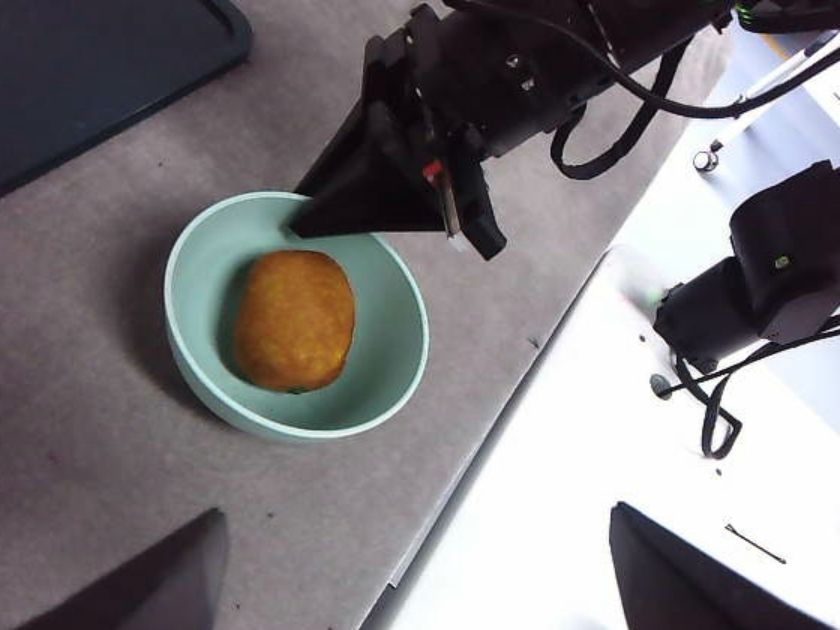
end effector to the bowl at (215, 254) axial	8.3 in
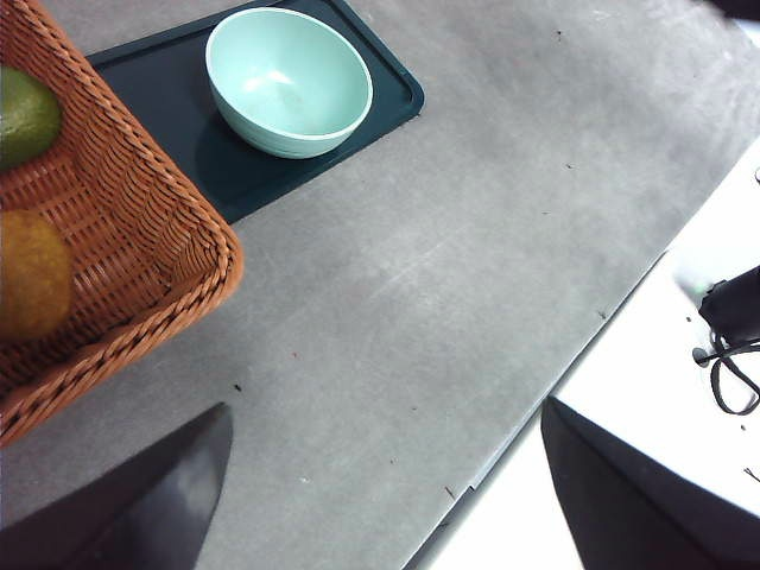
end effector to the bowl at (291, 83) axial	14.8 in
